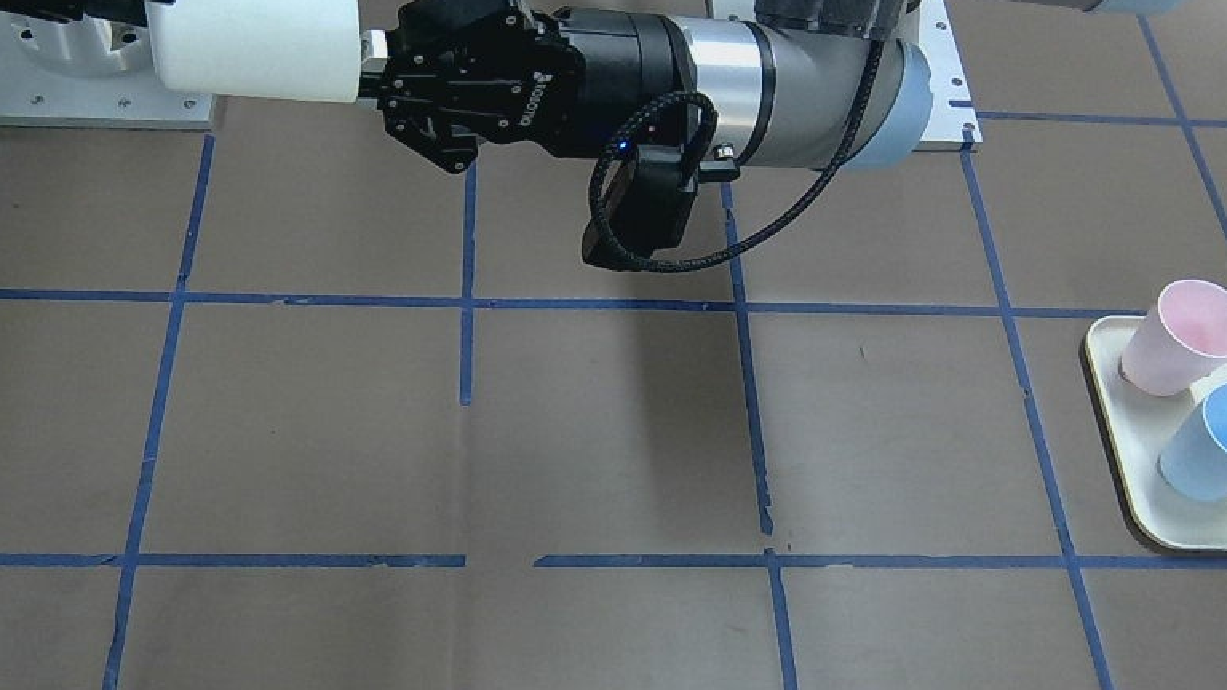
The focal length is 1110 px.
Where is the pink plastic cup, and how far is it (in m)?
(1192, 326), 0.938 m
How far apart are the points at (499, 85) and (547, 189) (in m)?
0.495
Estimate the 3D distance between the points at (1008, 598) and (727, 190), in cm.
43.6
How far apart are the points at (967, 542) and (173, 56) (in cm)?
68.5
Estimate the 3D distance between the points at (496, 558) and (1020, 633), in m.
0.400
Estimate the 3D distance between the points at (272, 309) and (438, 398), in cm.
16.8
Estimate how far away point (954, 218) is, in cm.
103.8
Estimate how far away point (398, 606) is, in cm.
83.2
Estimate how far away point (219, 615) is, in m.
0.827
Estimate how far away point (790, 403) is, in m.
0.938
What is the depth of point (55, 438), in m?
0.884
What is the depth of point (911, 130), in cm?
60.8
